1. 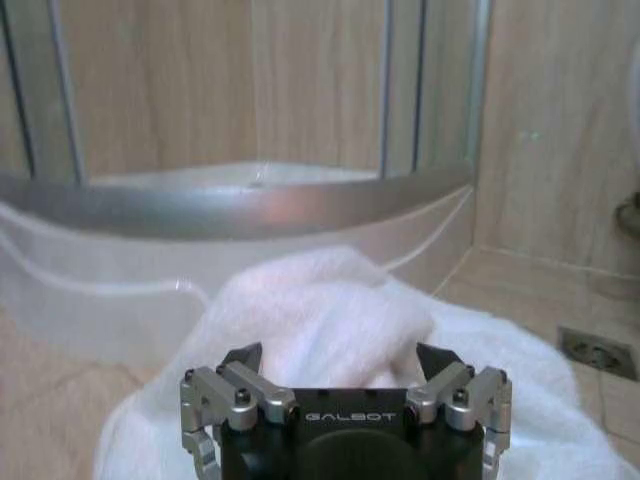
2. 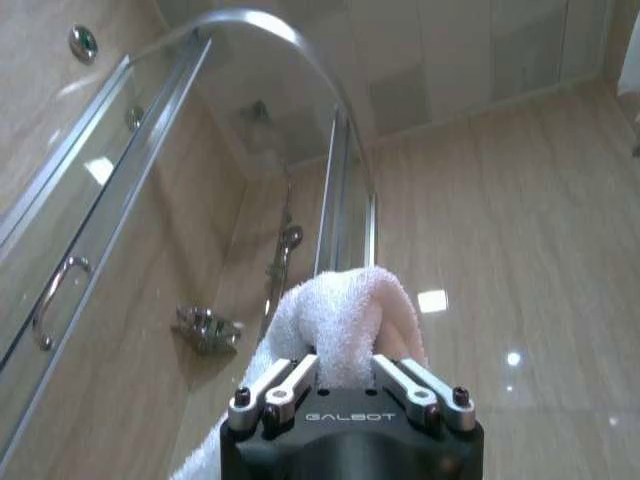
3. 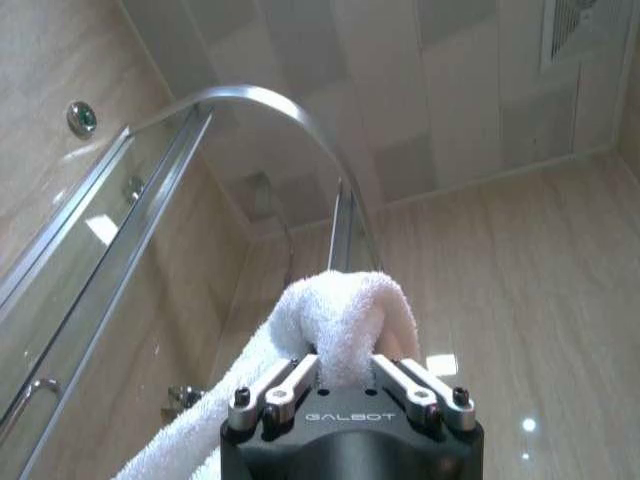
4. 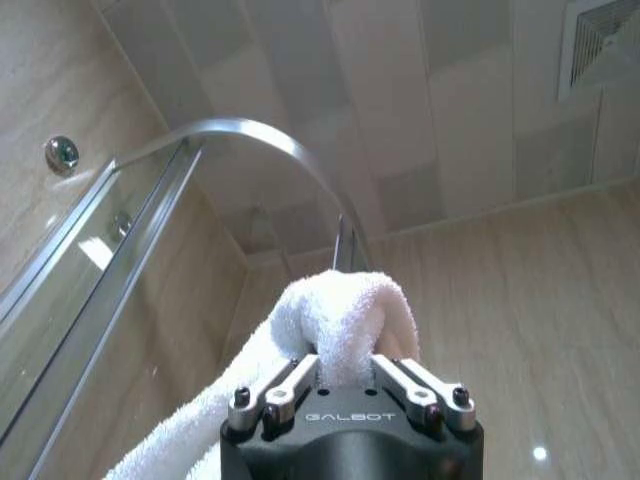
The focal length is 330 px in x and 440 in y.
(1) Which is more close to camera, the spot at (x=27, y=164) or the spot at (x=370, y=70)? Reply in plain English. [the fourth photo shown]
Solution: Looks like the spot at (x=27, y=164).
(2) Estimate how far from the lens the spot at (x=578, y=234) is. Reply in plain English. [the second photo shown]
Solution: I'd estimate 50.1 inches.
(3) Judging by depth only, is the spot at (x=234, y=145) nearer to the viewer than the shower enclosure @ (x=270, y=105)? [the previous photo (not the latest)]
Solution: No.
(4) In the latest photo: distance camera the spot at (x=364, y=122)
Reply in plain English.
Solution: Looks like 57.7 inches.
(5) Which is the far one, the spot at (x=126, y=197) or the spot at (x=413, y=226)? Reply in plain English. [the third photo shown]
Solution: The spot at (x=413, y=226) is the farther one.
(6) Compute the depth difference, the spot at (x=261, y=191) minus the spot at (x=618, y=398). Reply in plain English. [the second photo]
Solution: About 45.1 inches.
